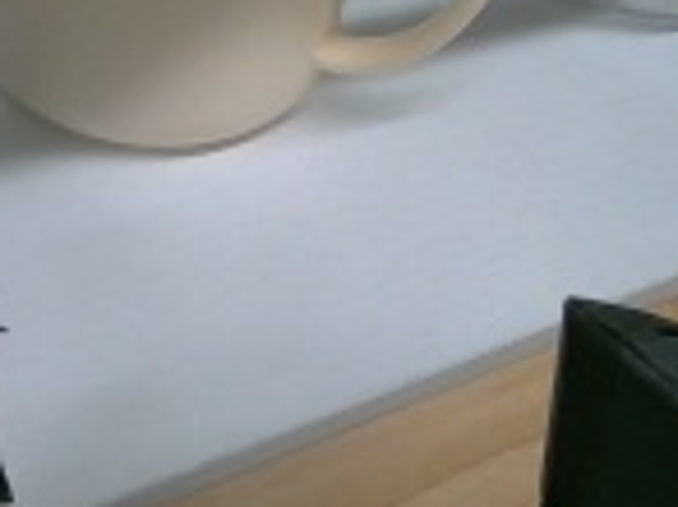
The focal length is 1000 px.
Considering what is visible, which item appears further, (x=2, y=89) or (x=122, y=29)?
(x=2, y=89)

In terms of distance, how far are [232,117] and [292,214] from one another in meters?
0.02

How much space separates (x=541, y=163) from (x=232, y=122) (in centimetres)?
7.3

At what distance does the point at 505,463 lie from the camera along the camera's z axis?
0.664 ft

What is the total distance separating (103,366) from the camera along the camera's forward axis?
178 millimetres

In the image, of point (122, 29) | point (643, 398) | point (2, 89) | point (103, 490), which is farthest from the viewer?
point (2, 89)

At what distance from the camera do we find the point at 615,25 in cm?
28.0

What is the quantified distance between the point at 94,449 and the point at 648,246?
0.421 feet

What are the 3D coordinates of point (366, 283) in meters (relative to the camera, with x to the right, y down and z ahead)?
(0.005, 0.006, 0.204)

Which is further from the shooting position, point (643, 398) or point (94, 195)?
point (94, 195)

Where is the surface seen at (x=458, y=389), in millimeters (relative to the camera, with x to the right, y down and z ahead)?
(24, 28, 213)

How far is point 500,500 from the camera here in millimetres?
196

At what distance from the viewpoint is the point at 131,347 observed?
0.18 metres

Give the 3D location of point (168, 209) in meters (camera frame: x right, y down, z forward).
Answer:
(-0.036, -0.009, 0.205)

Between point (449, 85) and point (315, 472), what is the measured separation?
10.6cm

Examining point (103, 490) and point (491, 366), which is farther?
point (491, 366)

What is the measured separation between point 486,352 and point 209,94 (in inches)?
2.97

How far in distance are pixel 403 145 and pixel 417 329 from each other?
0.05 metres

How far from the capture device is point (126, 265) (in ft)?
0.64

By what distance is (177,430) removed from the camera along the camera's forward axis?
173 mm

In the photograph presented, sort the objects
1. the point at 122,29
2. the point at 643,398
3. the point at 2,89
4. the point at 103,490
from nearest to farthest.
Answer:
1. the point at 643,398
2. the point at 103,490
3. the point at 122,29
4. the point at 2,89

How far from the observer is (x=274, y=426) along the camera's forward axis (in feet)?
0.58

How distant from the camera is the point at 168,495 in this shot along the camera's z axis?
171 millimetres
